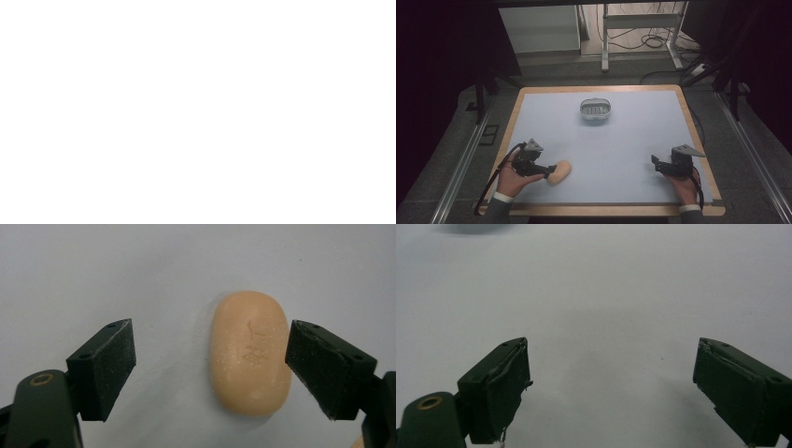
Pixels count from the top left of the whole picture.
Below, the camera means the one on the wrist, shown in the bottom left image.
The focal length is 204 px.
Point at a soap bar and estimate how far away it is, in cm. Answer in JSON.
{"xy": [249, 351], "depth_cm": 13.7}
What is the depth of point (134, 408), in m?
0.148
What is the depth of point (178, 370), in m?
0.157
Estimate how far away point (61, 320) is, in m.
0.166
